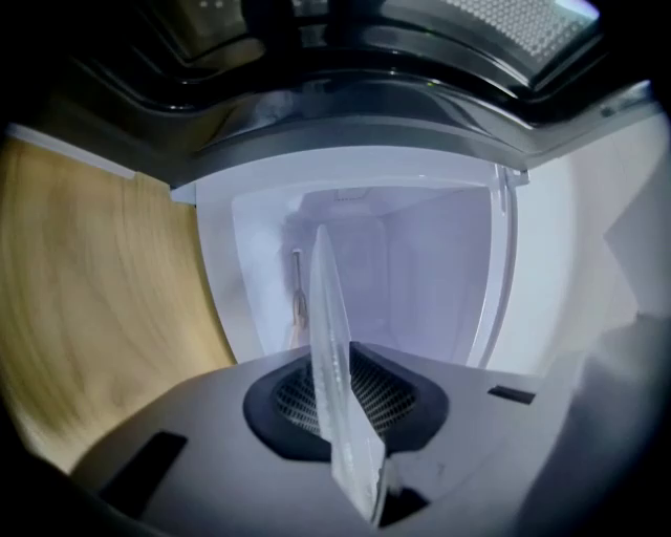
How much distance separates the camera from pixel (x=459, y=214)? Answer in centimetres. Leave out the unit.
11.8
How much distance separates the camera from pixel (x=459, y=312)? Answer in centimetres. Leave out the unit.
12.9
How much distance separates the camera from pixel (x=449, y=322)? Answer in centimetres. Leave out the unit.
14.6
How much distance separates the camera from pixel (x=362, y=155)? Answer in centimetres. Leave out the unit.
7.3
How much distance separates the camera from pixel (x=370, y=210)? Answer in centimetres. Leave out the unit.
29.8
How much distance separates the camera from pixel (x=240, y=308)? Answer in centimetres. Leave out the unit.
9.5
